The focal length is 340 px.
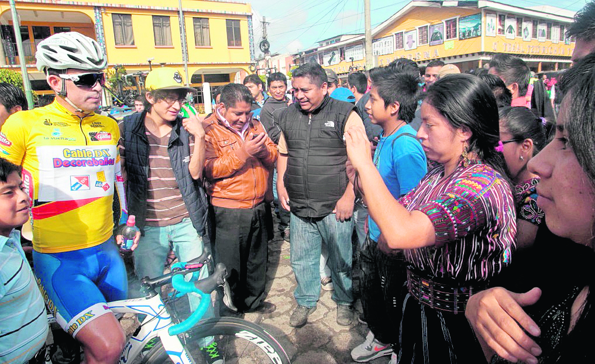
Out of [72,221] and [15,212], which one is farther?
[72,221]

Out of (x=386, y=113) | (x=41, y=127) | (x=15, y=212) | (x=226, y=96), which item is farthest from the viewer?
(x=226, y=96)

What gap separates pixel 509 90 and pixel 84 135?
4.07 metres

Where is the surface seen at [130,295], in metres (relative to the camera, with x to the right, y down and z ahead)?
(-1.42, 0.97, 2.90)

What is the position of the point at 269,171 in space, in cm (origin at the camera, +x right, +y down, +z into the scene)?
(-28, -11, 339)

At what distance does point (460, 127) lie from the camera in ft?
4.97

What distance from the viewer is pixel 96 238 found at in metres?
2.11

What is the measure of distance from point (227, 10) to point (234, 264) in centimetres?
3048

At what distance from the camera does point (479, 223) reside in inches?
52.2

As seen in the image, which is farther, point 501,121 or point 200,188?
point 200,188

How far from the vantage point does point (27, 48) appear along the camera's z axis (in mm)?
25422

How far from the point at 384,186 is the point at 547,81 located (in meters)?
7.30

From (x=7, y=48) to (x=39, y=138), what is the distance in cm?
3091

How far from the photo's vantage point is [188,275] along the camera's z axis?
107 inches

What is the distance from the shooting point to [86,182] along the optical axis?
2.09 metres

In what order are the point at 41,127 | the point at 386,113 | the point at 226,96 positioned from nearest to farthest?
the point at 41,127, the point at 386,113, the point at 226,96

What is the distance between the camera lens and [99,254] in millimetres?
2129

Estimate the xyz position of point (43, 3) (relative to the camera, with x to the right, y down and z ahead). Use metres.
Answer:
(-17.37, -12.20, 23.34)

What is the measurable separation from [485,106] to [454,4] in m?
26.5

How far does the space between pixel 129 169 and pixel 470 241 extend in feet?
7.79

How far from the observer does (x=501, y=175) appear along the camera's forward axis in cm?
148

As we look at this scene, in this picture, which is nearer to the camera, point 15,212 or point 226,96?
point 15,212

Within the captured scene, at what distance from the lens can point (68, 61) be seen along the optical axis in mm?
2012
